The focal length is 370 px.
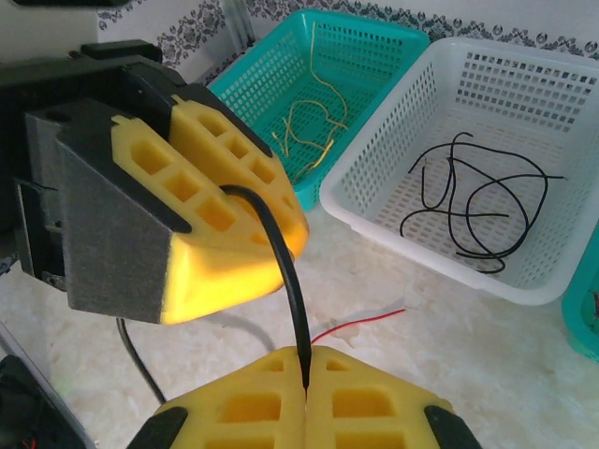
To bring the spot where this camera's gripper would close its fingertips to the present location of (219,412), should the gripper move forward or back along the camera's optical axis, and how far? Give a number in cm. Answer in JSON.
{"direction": "back", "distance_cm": 2.9}

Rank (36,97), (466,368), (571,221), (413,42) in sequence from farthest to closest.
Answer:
(413,42), (466,368), (571,221), (36,97)

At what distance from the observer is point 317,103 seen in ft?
2.15

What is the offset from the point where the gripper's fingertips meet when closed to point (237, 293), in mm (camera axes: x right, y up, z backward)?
(-19, 16, -14)

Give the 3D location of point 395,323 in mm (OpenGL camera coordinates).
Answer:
(115, -113, -440)

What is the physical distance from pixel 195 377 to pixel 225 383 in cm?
42.6

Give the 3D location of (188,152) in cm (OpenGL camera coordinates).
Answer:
(-3.8, 2.6, -12.4)

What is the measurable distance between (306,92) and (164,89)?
60.0cm

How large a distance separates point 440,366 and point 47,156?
419mm

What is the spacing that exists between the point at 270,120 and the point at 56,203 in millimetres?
592

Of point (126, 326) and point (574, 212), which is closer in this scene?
point (574, 212)

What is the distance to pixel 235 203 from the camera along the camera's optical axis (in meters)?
0.11

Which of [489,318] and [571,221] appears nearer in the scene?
[571,221]

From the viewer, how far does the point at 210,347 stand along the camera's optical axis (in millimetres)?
470

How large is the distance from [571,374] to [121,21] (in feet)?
2.75

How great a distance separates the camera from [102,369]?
1.584ft

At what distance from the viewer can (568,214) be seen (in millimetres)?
388

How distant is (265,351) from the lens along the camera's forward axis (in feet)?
1.49

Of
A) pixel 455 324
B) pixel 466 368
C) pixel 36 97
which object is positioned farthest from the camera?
pixel 455 324

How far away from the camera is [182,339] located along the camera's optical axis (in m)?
0.48

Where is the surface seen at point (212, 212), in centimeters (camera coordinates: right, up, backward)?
(-2.5, 0.4, -10.6)

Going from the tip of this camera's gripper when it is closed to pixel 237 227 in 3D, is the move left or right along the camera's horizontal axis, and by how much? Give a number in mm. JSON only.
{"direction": "left", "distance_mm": 18}

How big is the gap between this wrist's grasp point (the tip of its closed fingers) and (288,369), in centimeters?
1.6

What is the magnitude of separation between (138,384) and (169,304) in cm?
43.7

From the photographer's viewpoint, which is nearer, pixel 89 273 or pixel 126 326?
pixel 89 273

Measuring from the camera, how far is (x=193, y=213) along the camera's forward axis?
3.76 inches

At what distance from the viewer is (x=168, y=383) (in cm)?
45.5
